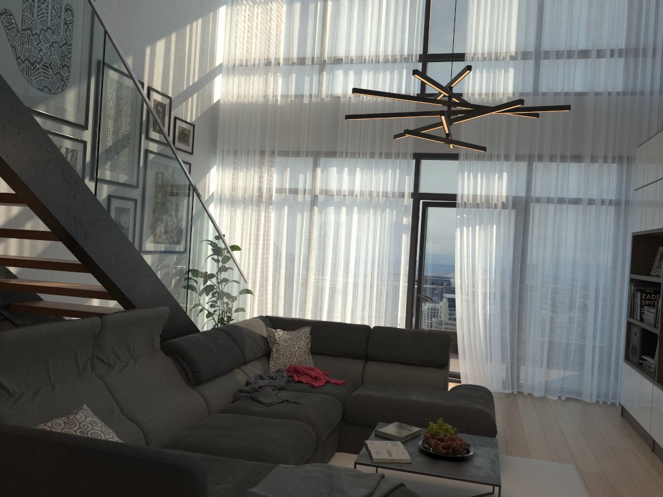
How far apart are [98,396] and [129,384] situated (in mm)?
254

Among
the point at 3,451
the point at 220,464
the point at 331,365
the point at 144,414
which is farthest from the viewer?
the point at 331,365

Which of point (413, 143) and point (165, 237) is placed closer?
point (165, 237)

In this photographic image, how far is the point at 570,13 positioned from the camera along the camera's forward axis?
232 inches

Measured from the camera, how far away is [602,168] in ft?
18.6

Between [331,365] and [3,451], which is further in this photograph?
[331,365]

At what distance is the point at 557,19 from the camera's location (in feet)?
19.0

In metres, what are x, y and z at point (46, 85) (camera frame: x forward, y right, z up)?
(2.67, -1.33, 0.76)

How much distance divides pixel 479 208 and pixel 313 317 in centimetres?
215

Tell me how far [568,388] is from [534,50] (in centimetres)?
345

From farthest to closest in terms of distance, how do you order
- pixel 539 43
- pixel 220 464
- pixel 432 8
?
pixel 432 8 → pixel 539 43 → pixel 220 464

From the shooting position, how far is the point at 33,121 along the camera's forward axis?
2.55m

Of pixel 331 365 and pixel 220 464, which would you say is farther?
pixel 331 365

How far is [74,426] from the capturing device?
2.34 m

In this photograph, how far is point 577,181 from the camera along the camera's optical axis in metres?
5.86

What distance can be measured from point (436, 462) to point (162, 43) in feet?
15.4

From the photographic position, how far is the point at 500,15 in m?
6.03

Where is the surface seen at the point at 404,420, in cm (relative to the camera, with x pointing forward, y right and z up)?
(375, 48, -113)

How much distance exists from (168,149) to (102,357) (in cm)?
144

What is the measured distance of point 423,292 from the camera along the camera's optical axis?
260 inches

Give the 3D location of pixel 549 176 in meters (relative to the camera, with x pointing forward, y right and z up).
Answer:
(5.89, 2.24, 0.74)

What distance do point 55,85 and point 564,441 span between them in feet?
13.9

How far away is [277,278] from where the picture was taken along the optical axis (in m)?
6.61
